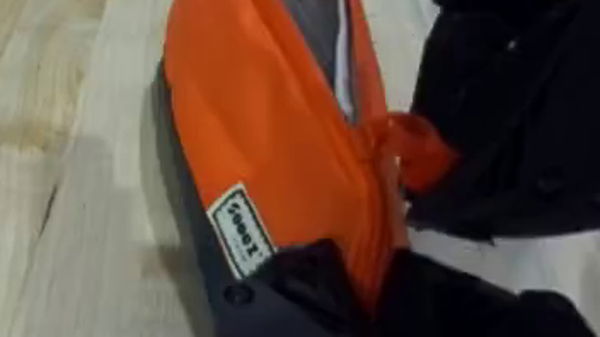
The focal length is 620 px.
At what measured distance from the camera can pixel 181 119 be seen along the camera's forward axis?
233 mm

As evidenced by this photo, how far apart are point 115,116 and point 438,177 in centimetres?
19.1

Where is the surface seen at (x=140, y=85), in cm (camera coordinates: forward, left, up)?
(33.7, 8.8, 4.6)

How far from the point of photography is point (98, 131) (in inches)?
11.94

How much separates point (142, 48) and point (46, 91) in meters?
0.069

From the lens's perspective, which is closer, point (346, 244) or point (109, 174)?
point (346, 244)

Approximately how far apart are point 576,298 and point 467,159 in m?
0.191

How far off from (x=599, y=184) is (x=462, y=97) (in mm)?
56

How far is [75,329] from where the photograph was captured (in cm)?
22.6

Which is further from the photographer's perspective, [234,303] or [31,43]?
[31,43]

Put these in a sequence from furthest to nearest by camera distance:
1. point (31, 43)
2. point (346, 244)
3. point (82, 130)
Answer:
point (31, 43) → point (82, 130) → point (346, 244)

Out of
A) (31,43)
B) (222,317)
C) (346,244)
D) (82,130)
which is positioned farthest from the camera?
(31,43)

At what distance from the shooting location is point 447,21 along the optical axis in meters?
0.182

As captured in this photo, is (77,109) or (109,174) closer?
(109,174)

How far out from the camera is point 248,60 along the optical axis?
0.715ft

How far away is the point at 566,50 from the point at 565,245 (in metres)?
0.237

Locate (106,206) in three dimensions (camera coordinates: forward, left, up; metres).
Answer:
(0.271, 0.087, -0.017)

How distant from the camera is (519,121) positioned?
14.6cm

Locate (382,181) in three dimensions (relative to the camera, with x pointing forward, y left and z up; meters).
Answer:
(0.192, -0.024, -0.004)

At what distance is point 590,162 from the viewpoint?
5.03 inches

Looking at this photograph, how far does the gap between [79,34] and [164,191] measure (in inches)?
5.00

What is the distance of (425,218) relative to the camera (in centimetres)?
19.2

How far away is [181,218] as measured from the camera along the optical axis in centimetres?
28.0
